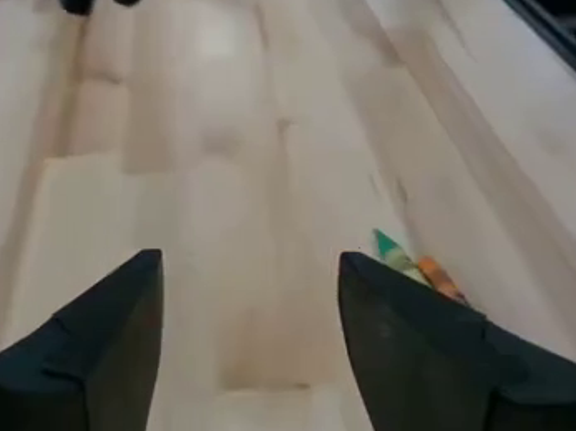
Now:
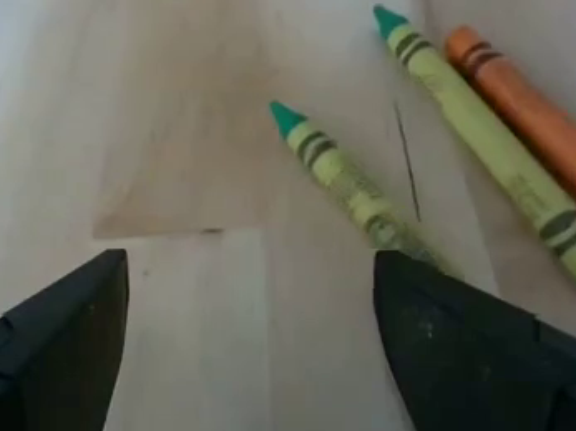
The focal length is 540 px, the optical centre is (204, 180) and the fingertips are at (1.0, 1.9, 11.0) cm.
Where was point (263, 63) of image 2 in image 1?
[312, 263]
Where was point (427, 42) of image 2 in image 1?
[413, 263]
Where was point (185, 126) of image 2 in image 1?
[267, 308]
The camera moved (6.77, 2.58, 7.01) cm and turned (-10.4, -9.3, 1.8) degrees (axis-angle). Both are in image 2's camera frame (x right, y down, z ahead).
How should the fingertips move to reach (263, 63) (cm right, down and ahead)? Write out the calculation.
Match in image 1: (312, 263)
Lens distortion: small
With the camera's turn undone = (312, 263) rotated by (10.4, 9.3, -1.8) degrees = (407, 161)
Disparity in x = 407 - 263 = 144 px
Pixels from centre = 407 - 204 = 203 px
Depth = (focal length * move right - pixels from centre * move ahead) / disparity = (540 * 6.77 - 203 * 7.01) / 144 = (3655.8 - 1423.03) / 144 = 2232.77 / 144 = 15.5 cm
Right of the camera = (x - centre x) * depth / focal length = (263 - 204) * 15.5 / 540 = 1.7 cm
Down from the camera = (y - centre y) * depth / focal length = (63 - 180) * 15.5 / 540 = -3.4 cm
Offset = (right, down, depth) - fingertips = (1.7, -3.4, 15.5) - (1.0, 1.9, 11.0) = (0.7, -5.3, 4.5) cm
Between the fingers? no
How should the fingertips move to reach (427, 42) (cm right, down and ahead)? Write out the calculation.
Match in image 1: (413, 263)
Lens distortion: small
With the camera's turn undone = (413, 263) rotated by (10.4, 9.3, -1.8) degrees = (520, 158)
Disparity in y = 158 - 42 = 116 px
Pixels from centre = 158 - 180 = -22 px
Depth = (focal length * move down - pixels from centre * move ahead) / disparity = (540 * 2.58 - (-22) * 7.01) / 116 = (1393.2 - (-154.22)) / 116 = 1547.42 / 116 = 13.3 cm
Right of the camera = (x - centre x) * depth / focal length = (427 - 204) * 13.3 / 540 = 5.5 cm
Down from the camera = (y - centre y) * depth / focal length = (42 - 180) * 13.3 / 540 = -3.4 cm
Offset = (right, down, depth) - fingertips = (5.5, -3.4, 13.3) - (1.0, 1.9, 11.0) = (4.5, -5.3, 2.3) cm
Between the fingers? no
